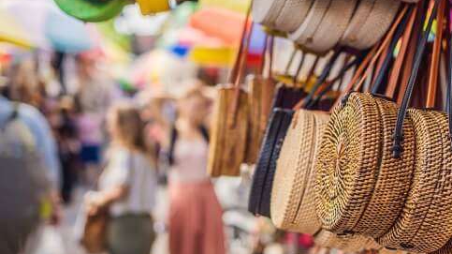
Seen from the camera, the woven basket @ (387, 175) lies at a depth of 140 centimetres.
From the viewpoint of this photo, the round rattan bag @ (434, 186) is 140 centimetres away.
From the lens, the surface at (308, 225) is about 168 centimetres away.
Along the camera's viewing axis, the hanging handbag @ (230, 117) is 198 centimetres out.
